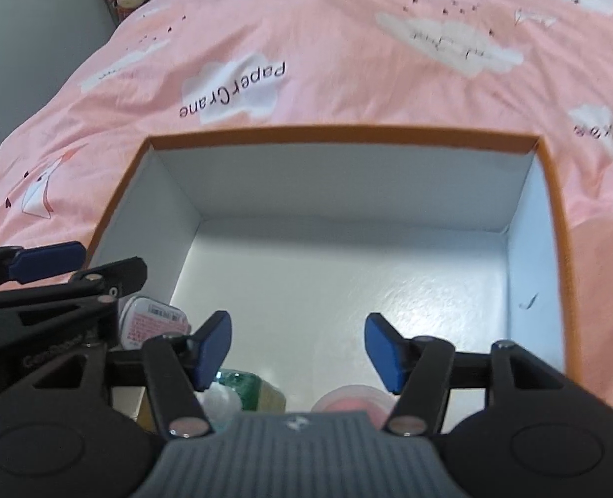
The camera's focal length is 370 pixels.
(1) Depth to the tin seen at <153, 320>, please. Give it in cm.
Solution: 27.1 cm, roughly.
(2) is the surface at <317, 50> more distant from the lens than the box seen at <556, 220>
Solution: yes
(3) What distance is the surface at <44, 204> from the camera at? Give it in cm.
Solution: About 34.6 cm.
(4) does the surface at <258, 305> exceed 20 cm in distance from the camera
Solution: yes
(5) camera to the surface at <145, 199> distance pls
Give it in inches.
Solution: I'd estimate 11.1 in.
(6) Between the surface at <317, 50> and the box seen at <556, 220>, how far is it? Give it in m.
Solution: I get 0.360 m.
